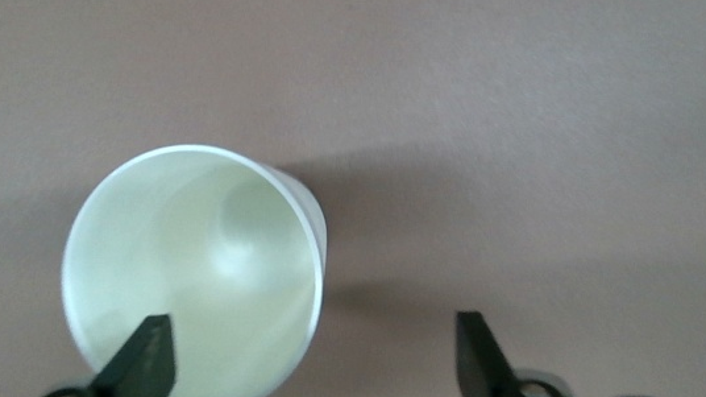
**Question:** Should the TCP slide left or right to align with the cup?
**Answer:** left

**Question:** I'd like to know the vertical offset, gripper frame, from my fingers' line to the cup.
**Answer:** 0.5 inches up

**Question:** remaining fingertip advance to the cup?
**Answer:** approximately 2.1 inches

